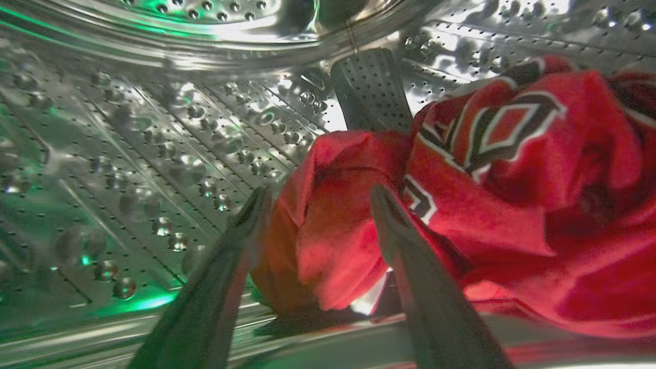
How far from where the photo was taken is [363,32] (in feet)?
0.936

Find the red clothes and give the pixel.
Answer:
(487,205)

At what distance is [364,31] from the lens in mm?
286
